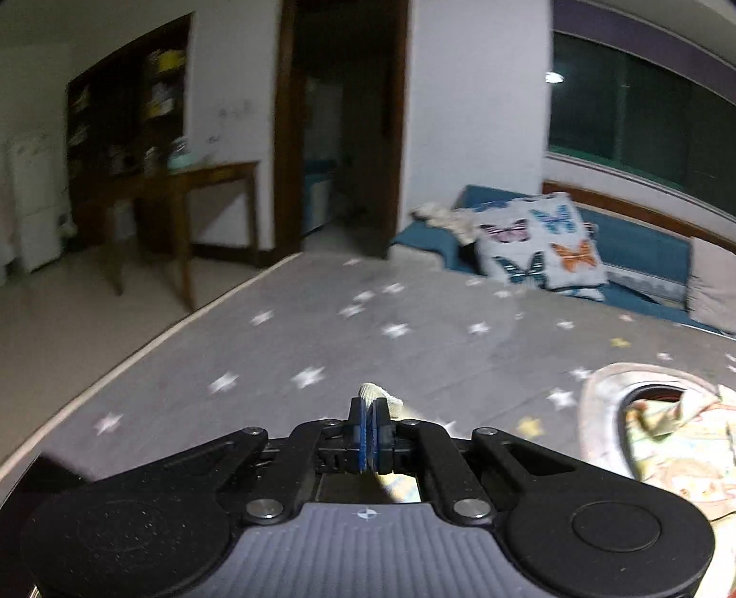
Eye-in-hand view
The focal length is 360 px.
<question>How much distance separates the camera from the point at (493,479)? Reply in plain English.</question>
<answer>Approximately 0.08m.</answer>
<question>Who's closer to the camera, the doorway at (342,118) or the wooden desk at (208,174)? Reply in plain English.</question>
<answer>The wooden desk, it seems.</answer>
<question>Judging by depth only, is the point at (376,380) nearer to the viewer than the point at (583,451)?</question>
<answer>No.</answer>
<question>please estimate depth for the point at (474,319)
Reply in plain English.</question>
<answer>Looks like 0.42m.</answer>
